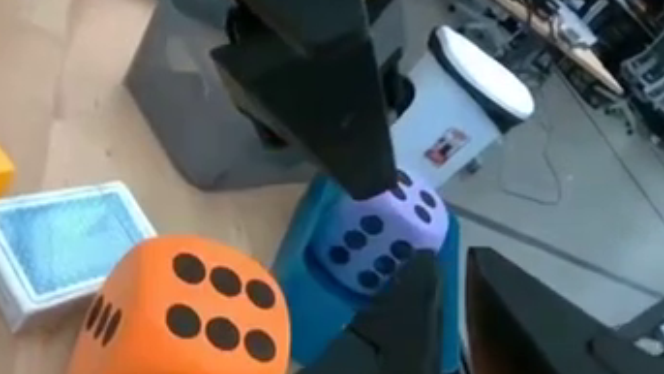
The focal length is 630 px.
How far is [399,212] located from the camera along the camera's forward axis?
44.6 centimetres

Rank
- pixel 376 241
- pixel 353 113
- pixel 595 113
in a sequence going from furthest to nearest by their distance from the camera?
pixel 595 113 > pixel 376 241 > pixel 353 113

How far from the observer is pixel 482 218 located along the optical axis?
9.050 ft

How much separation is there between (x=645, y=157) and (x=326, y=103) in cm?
563.6

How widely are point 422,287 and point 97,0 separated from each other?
0.523m

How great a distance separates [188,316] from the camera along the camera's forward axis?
0.279 meters

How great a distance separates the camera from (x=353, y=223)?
1.497 ft

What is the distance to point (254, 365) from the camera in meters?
0.284

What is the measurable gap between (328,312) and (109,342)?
0.138 metres

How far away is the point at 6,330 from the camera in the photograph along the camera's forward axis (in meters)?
0.313

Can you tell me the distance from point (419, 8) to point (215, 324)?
13.460ft

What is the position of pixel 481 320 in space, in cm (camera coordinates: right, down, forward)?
(2.2, 1.9, 8.9)

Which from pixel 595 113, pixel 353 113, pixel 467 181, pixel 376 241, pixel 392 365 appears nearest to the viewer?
pixel 392 365

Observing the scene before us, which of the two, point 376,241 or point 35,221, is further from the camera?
point 376,241

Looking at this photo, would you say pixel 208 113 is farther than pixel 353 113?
Yes

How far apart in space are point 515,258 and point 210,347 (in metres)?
2.552

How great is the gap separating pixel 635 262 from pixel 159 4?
12.034 ft

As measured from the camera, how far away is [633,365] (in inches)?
2.45

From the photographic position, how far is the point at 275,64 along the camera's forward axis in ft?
0.556

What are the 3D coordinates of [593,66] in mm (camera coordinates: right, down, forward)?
(1264, -579, 2905)

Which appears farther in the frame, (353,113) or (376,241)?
(376,241)

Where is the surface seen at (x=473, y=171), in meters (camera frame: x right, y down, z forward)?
(0.691, -0.076, 3.003)

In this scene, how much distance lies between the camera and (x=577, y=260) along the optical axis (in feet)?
10.006
